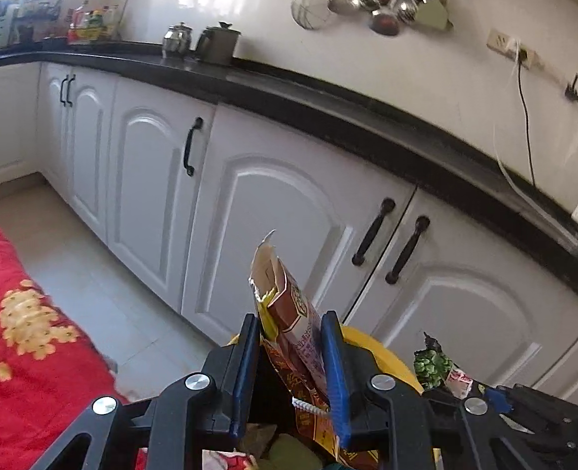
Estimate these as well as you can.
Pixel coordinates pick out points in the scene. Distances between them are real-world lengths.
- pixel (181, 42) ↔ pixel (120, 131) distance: 46.3 cm
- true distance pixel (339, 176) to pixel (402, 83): 61.9 cm
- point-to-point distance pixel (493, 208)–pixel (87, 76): 113.4 cm
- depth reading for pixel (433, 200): 41.3 cm
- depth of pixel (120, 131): 73.2 cm
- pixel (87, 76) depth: 75.9 cm
